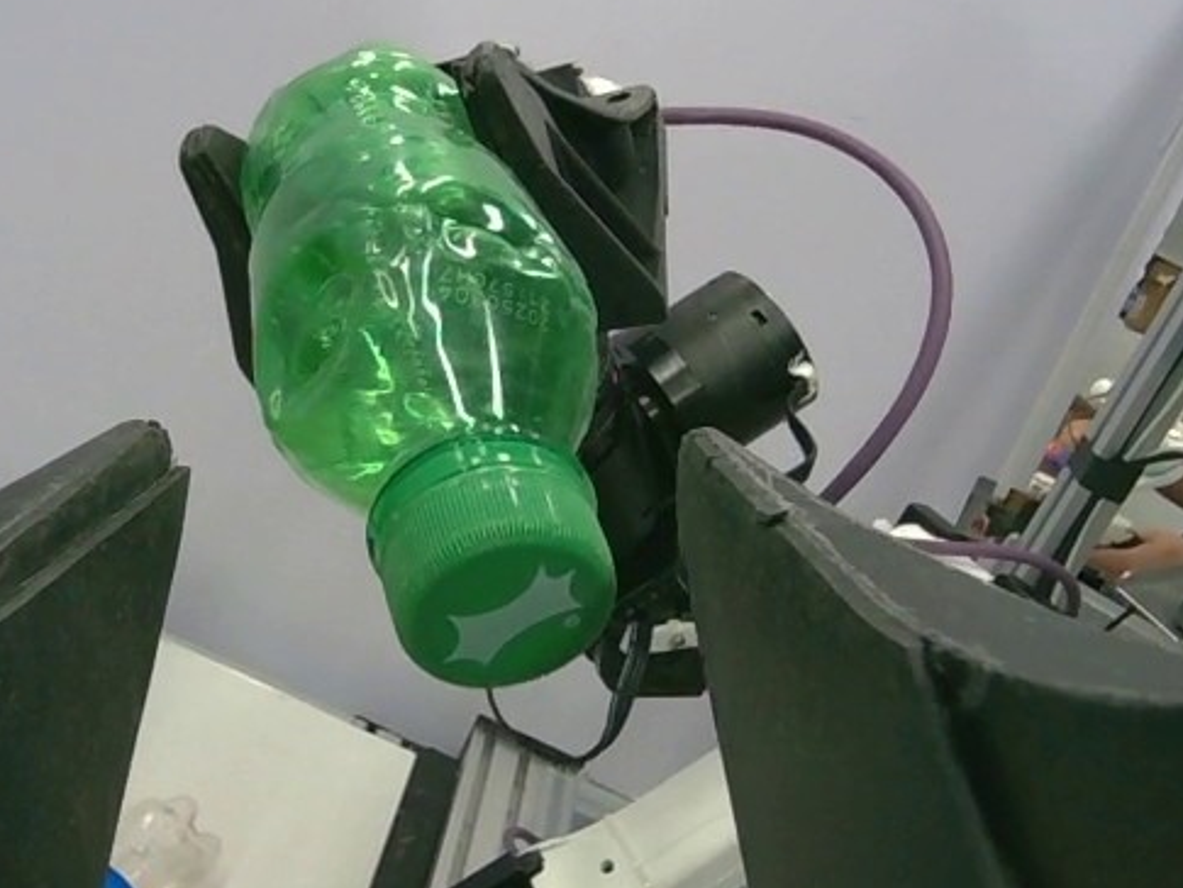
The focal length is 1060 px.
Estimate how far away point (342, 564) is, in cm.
84.8
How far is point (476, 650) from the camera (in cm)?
13.9
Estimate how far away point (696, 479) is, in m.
0.139
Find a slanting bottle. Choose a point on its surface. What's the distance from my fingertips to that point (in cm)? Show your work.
Where the fingertips would meet: pixel (421, 445), depth ≈ 14.9 cm
Slanting bottle: pixel (423, 298), depth ≈ 15.9 cm
Ahead = object depth − fingertip depth = 15.9 − 14.9 = 1.0 cm
Right of the fingertips ≈ 0.0 cm
Down from the fingertips ≈ -2.1 cm
Straight-line distance = √(ahead² + right² + down²) = √(1.0² + 0.0² + (-2.1)²) = 2.3 cm
